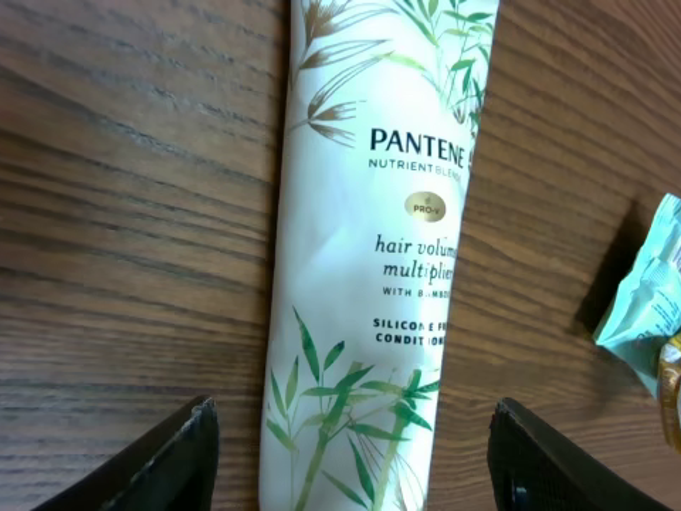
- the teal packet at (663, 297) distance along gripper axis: 14 centimetres.
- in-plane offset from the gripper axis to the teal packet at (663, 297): Right: 16 centimetres, then down: 5 centimetres.
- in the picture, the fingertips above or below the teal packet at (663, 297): Below.
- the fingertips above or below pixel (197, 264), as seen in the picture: Below.
